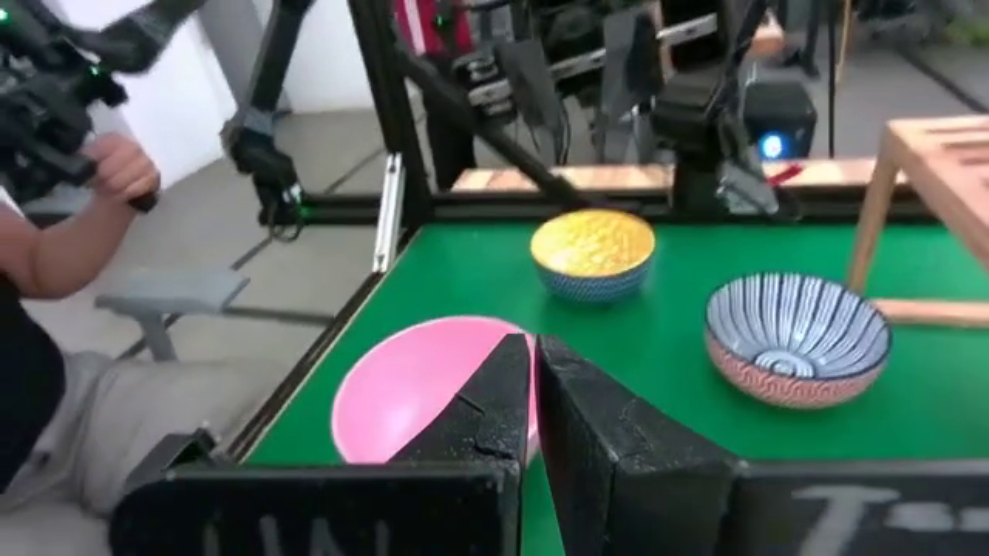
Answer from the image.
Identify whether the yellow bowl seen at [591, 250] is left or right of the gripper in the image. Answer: right
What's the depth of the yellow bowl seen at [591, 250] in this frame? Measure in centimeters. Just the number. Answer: 51
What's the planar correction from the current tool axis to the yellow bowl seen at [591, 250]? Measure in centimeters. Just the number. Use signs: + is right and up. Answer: 9, -10
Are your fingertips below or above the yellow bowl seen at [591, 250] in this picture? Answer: below
